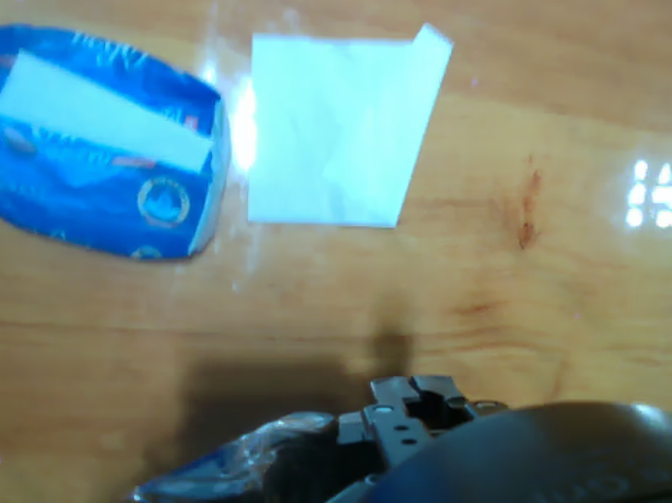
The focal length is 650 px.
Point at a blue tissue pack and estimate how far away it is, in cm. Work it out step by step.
Location: (90, 127)
Endpoints: (65, 241), (118, 44)
Span in pixels = sqrt((118 - 65)^2 + (241 - 44)^2) = 204 px
Actual span ≈ 12.0 cm
Depth = focal length * actual span / span in pixels = 650 * 12.0 / 204 = 38.2 cm
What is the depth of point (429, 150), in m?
0.430
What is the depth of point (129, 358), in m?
0.416
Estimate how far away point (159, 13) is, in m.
0.408
